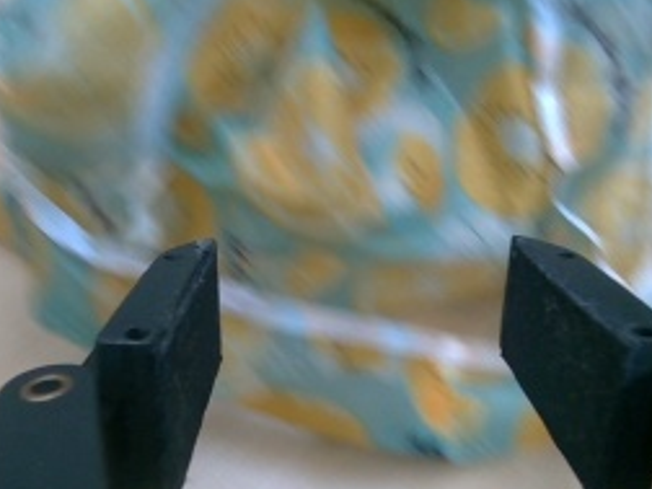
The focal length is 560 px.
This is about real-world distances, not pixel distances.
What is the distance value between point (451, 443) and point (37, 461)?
15.2 cm

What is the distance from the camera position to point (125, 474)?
71 mm

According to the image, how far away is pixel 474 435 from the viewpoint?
18.5 cm

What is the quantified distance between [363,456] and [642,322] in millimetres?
129

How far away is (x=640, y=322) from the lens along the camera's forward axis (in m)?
0.07

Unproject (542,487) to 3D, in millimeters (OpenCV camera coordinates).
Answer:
(69, 78, 181)

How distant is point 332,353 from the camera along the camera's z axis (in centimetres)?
18.1

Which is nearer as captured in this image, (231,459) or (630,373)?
(630,373)

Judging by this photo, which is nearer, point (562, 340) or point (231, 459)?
point (562, 340)

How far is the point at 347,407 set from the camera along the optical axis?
7.19 inches

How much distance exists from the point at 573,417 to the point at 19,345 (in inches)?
7.63

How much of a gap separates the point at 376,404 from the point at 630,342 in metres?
0.12

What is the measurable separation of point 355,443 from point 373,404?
1.6 centimetres

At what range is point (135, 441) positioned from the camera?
7.1cm

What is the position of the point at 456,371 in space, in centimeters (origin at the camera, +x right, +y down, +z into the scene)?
(4.3, 4.2, 18.5)

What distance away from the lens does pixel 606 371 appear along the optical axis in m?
0.07

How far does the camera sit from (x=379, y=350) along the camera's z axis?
7.14 inches

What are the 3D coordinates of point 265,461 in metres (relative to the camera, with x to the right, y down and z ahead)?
(-0.020, 0.071, 0.183)

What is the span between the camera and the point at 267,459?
183 mm

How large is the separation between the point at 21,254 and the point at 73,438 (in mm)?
197
